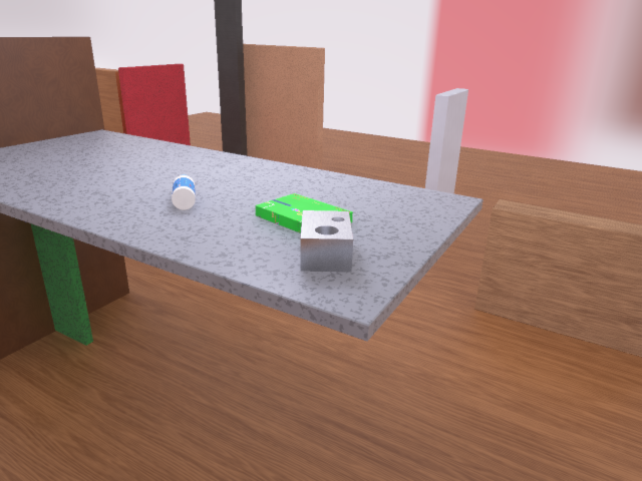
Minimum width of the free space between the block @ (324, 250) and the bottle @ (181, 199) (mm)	299 mm
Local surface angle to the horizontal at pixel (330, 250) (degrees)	90 deg
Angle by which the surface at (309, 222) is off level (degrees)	0 deg
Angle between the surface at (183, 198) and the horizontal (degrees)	90 deg
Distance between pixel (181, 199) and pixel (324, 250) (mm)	436 mm
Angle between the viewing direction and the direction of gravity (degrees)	66 deg
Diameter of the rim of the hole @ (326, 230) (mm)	43 mm
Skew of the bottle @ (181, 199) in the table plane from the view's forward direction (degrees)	15 deg
